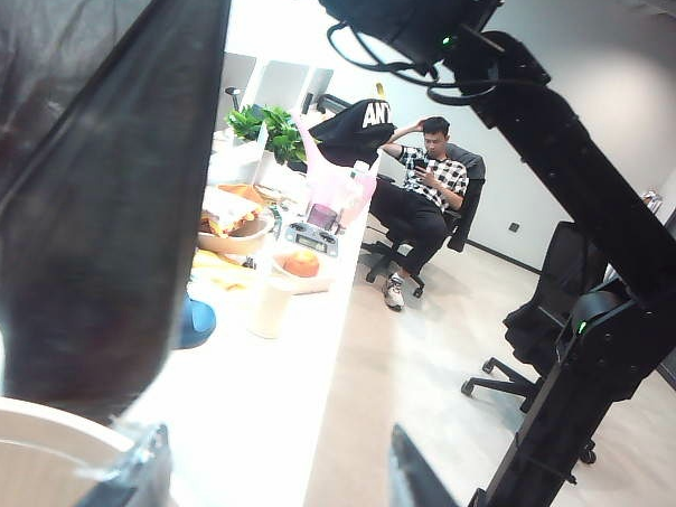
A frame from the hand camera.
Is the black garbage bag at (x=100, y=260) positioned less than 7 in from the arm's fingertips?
no
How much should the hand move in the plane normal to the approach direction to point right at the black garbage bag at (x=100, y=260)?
6.3 in left, 4.5 in down
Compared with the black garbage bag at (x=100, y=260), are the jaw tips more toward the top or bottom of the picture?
bottom
